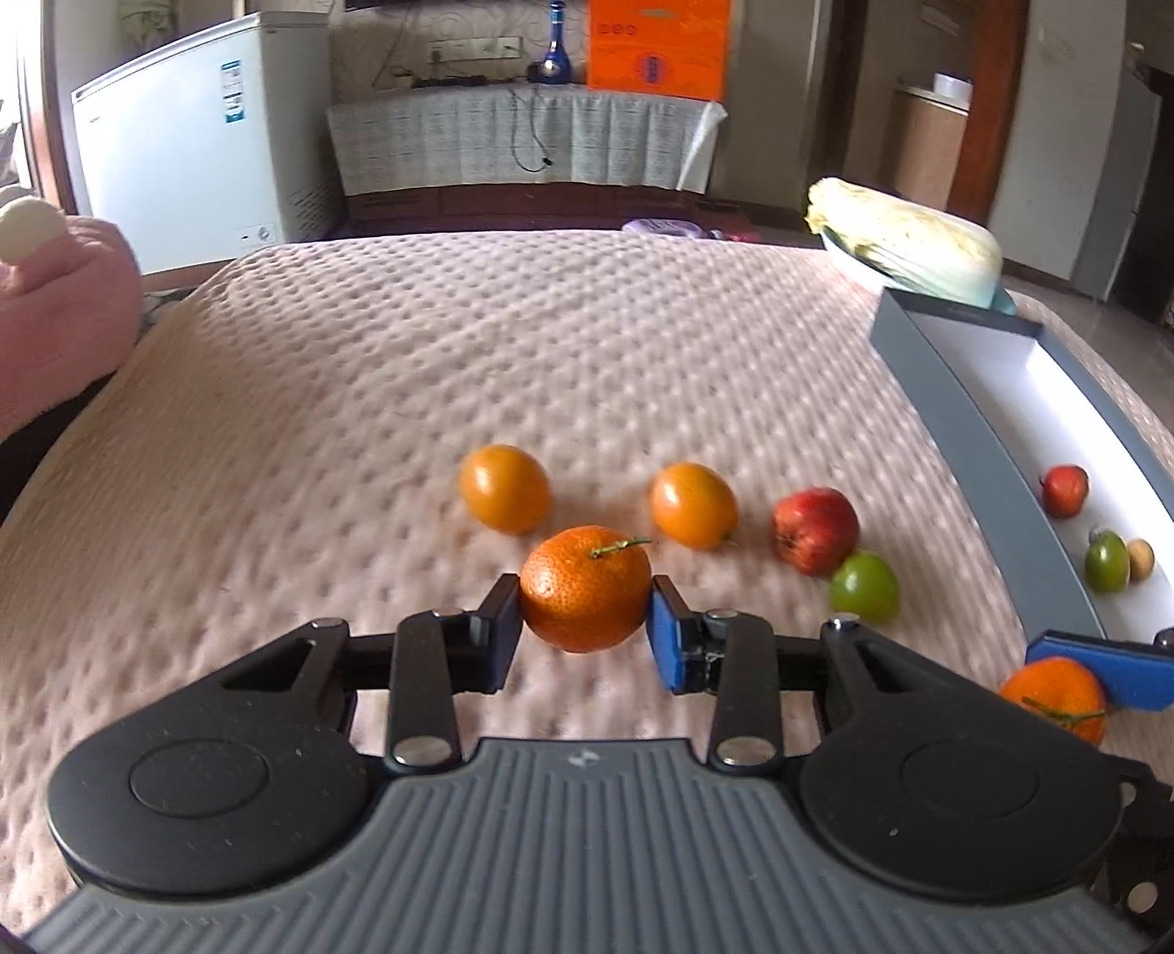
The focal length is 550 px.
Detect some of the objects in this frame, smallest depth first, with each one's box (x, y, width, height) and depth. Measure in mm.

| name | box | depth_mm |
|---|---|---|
| small orange fruit | [520, 525, 132, 128] | 135 |
| green fruit | [830, 550, 70, 74] | 176 |
| red fruit | [773, 487, 87, 89] | 189 |
| small orange fruit | [650, 462, 88, 88] | 200 |
| small orange fruit | [459, 445, 92, 90] | 201 |
| white chest freezer | [73, 12, 268, 261] | 1156 |
| orange cardboard box | [588, 0, 141, 100] | 1252 |
| white tablecloth | [329, 84, 397, 111] | 1439 |
| blue bottle | [538, 0, 34, 84] | 1500 |

